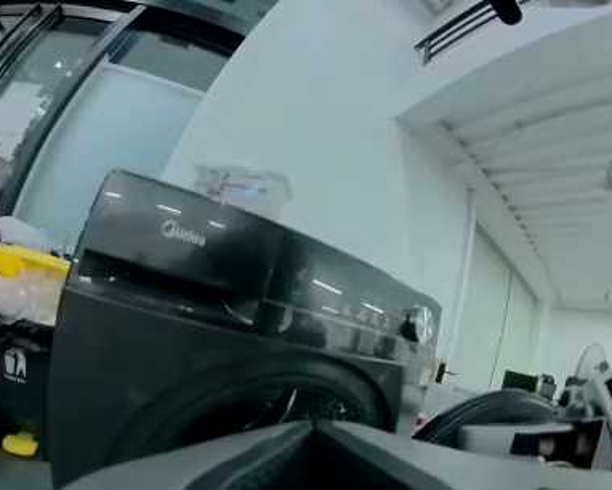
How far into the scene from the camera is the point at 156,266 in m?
0.219

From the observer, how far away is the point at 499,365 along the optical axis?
105.48 inches

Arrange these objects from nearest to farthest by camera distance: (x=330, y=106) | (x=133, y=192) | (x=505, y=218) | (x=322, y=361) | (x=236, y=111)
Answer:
(x=133, y=192) → (x=322, y=361) → (x=236, y=111) → (x=330, y=106) → (x=505, y=218)

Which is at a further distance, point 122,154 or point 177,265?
point 122,154

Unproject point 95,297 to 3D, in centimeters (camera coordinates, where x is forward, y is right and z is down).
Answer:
(18.7, -20.3, 3.9)

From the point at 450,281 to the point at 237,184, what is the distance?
82.98 inches

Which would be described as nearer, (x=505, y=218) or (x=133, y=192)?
(x=133, y=192)

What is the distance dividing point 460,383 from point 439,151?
2440mm

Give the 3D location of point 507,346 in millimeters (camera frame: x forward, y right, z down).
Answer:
(2827, 3121, 1390)

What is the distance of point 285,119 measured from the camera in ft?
4.448

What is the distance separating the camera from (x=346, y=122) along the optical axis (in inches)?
61.27

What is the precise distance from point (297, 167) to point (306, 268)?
1148 mm

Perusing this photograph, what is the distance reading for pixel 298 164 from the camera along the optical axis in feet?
4.424

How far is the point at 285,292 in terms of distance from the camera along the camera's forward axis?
0.271 meters

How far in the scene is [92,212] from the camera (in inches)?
8.00

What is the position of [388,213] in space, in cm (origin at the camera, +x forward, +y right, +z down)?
(161.8, 55.2, -22.4)

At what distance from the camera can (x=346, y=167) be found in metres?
1.499

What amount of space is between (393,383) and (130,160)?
66.19 inches

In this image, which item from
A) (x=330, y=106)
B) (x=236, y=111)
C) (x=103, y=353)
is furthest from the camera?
(x=330, y=106)

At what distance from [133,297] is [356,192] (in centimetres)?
143.4

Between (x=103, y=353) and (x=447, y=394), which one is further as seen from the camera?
(x=447, y=394)

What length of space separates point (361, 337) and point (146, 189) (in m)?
0.316

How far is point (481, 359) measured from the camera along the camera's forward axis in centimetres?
239.5
